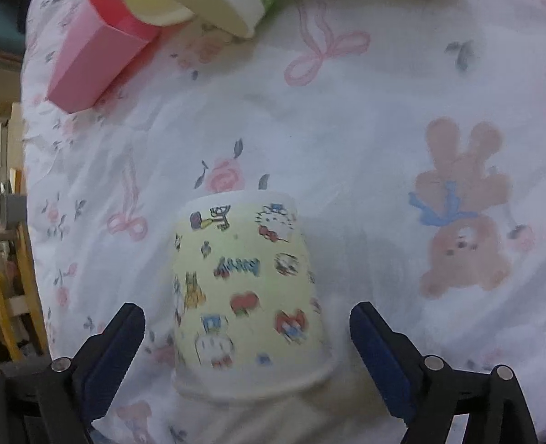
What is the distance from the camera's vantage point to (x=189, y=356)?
0.086m

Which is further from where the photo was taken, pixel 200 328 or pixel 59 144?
pixel 59 144

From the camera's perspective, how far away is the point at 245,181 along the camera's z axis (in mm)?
148

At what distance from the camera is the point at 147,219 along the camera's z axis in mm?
171

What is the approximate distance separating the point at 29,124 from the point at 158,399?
1.102 feet

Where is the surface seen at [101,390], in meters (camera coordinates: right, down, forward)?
(-0.053, 0.053, 0.064)

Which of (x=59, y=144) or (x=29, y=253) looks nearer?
(x=59, y=144)

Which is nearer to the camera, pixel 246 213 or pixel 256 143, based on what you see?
pixel 246 213

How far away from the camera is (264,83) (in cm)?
14.0

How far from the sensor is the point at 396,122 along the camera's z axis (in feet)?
0.377

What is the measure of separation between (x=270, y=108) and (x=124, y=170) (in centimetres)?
11.6

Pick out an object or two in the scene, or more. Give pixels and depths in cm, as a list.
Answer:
- floral bedsheet [372,131]: 12.0 cm

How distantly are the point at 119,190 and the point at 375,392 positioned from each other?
0.676ft

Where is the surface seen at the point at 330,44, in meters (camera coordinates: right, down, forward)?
(0.032, -0.092, 0.124)

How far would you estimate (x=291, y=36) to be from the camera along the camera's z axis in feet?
0.430

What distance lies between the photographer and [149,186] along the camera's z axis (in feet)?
0.562

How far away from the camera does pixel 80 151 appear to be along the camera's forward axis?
20.1 cm

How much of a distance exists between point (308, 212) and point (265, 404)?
11.0cm
